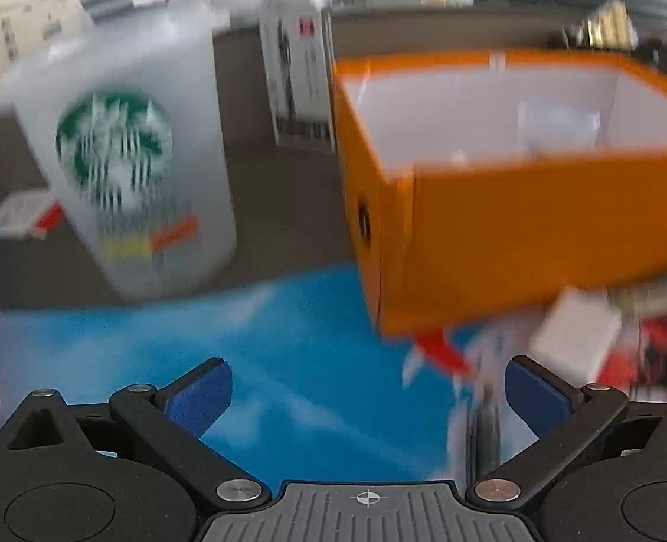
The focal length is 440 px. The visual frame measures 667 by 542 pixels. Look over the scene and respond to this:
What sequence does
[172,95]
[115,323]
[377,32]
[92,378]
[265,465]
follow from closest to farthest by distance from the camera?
[265,465]
[172,95]
[92,378]
[115,323]
[377,32]

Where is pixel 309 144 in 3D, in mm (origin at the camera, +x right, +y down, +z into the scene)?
(-26, -129, 439)

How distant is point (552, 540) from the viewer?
0.04 metres

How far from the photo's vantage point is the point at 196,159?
9.88 inches

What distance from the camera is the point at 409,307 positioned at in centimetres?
22.1

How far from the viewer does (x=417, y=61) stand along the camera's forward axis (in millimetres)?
318

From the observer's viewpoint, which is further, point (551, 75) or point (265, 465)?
point (551, 75)

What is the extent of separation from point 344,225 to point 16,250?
0.34 meters

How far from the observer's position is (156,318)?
10.60 inches

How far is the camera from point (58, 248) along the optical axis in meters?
0.35

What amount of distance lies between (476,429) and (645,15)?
57.7cm

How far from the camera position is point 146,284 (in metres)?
0.28

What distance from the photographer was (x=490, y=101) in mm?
346

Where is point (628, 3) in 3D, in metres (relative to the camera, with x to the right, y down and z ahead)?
(0.372, -0.344, 0.393)

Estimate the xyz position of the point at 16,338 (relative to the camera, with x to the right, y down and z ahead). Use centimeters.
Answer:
(-21.2, 4.6, 23.5)

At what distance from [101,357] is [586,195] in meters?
0.29

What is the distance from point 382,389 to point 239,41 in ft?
1.21

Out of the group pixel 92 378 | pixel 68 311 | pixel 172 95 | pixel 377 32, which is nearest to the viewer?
pixel 172 95

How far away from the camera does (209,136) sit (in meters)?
0.26

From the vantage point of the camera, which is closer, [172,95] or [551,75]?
[172,95]

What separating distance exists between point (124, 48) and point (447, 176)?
0.540 feet

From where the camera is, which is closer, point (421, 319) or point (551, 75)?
point (421, 319)

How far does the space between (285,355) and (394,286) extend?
0.247 feet
